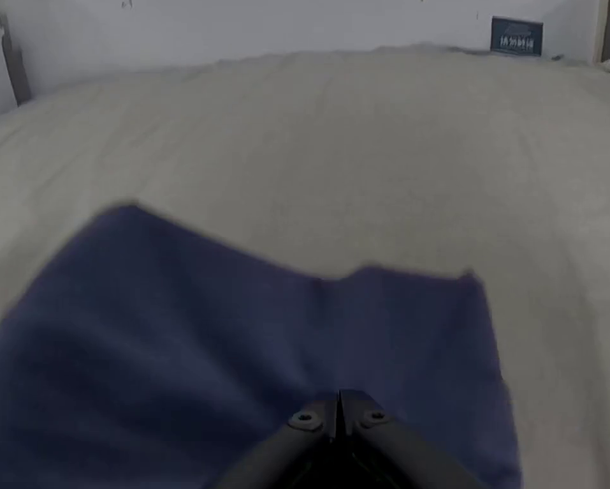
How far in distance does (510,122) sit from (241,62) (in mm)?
729

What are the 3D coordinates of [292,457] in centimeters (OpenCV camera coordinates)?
(-0.4, 4.7, 7.2)

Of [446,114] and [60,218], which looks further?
[446,114]

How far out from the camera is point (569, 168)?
0.278 m

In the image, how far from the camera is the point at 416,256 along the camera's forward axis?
216 millimetres

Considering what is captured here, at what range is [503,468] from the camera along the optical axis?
0.107 metres

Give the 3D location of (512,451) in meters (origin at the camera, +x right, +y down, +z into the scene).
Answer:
(0.079, 0.083, 0.112)

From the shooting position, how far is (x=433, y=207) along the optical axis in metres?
0.252

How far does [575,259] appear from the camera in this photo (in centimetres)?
19.3

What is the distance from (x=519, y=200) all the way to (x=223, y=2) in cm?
110.9

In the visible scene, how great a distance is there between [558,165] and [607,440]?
26.7cm

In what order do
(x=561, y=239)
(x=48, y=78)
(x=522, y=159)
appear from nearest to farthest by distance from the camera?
(x=561, y=239), (x=522, y=159), (x=48, y=78)

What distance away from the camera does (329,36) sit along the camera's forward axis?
0.993 meters

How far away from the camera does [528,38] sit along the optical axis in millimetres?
867

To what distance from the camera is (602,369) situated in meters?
0.133

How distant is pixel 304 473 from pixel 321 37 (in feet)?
3.784

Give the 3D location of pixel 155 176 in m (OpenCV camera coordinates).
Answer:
(-0.148, -0.065, 0.336)

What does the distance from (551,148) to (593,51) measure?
3.304 feet

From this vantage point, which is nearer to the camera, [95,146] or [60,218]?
[60,218]

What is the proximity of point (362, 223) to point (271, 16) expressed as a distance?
3.325 feet

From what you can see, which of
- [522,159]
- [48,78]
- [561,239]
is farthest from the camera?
[48,78]

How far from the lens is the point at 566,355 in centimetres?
14.5

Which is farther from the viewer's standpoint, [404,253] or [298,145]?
[298,145]
